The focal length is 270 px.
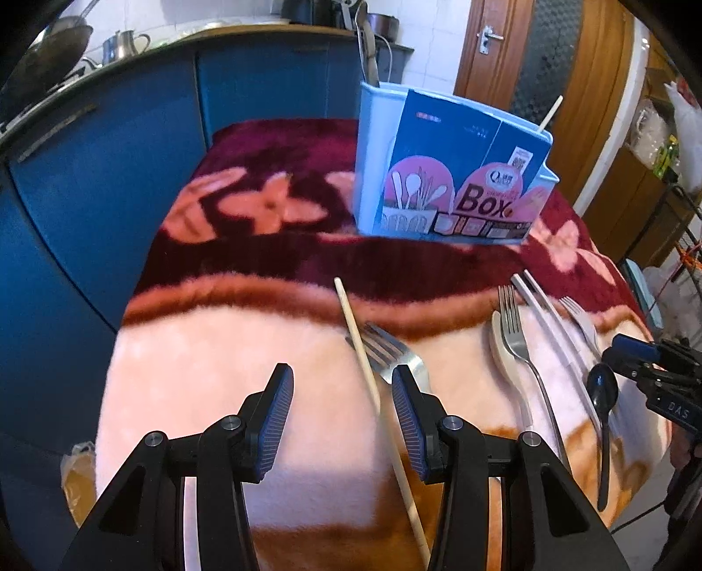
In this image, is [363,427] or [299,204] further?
[299,204]

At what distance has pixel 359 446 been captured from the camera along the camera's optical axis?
0.12 metres

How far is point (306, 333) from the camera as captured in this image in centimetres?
15.9

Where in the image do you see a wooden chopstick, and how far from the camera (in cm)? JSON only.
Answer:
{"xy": [361, 352], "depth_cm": 15.2}

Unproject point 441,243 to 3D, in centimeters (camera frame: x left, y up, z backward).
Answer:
(-8.2, 4.9, -21.7)

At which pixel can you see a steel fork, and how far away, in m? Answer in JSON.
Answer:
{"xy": [391, 347], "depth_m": 0.154}

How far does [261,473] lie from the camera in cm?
6.5

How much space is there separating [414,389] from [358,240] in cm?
14.0

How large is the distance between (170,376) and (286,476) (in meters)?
0.09

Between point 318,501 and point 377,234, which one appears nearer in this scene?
point 318,501

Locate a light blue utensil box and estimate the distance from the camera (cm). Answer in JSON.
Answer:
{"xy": [452, 171], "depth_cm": 16.4}

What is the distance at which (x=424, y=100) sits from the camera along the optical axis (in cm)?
12.5

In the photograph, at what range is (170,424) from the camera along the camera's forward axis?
0.386 ft

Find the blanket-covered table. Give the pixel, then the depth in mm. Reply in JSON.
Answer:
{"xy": [211, 352], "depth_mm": 146}

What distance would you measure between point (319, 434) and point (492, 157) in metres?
0.21

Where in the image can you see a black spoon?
[603, 395]

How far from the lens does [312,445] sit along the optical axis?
122mm

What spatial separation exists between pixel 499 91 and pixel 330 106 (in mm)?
928

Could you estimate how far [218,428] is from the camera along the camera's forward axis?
0.234ft

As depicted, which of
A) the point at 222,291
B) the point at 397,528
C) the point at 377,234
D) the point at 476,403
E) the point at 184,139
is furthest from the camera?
the point at 184,139

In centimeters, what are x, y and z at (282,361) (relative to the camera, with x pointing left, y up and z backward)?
(3.5, -3.4, -14.8)

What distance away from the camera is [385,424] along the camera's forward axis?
13.1 cm
